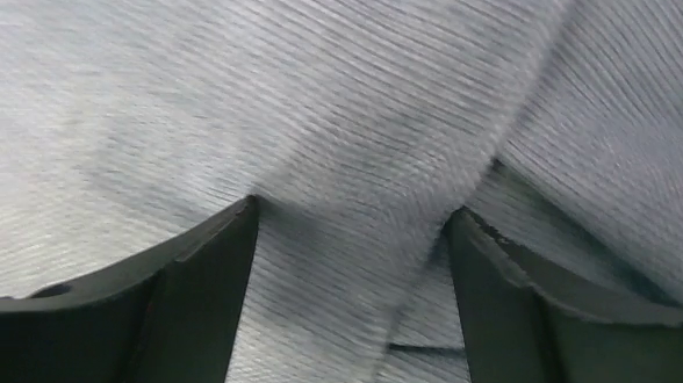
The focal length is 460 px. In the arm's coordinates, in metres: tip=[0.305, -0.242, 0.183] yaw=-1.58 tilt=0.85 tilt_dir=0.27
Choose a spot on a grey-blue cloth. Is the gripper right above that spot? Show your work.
Grey-blue cloth: at (331, 47)
Spot straight below the gripper: (352, 211)
Gap right in the picture ≈ -0.002 m
Gap up in the picture ≈ 0.051 m
Picture right, in the arm's axes = (cos(yaw), sin(yaw)) = (cos(-1.58), sin(-1.58)) = (-0.009, -1.000)
Picture up, in the arm's axes = (-sin(yaw), cos(yaw)) = (1.000, -0.009)
Move = gap right × picture right + gap up × picture up = -0.002 × (-0.009, -1.000) + 0.051 × (1.000, -0.009) = (0.051, 0.002) m
New position = tip + move = (0.305, -0.242) + (0.051, 0.002) = (0.356, -0.240) m
Distance to move = √(0.051² + 0.002²) = 0.051 m
Lined up (within 0.02 m)? 0.051 ≥ 0.02, so no
